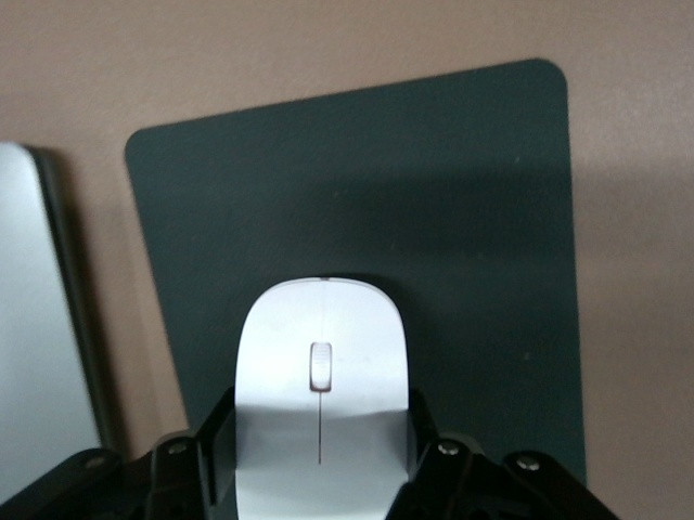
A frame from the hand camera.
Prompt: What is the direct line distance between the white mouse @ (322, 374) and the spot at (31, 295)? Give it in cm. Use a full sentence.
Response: The spot at (31, 295) lies at a distance from the white mouse @ (322, 374) of about 12 cm.

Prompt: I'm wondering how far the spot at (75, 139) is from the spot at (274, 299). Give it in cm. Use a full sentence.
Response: Between the spot at (274, 299) and the spot at (75, 139), the distance is 10 cm.

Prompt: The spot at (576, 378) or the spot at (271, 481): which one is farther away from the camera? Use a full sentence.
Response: In terms of distance to the camera, between the spot at (576, 378) and the spot at (271, 481) the larger belongs to the spot at (576, 378).

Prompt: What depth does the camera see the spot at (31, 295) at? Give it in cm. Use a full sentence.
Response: Relative to the camera, the spot at (31, 295) sits at a depth of 17 cm.

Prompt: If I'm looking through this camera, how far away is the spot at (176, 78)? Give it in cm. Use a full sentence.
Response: The range from the camera to the spot at (176, 78) is 16 cm.

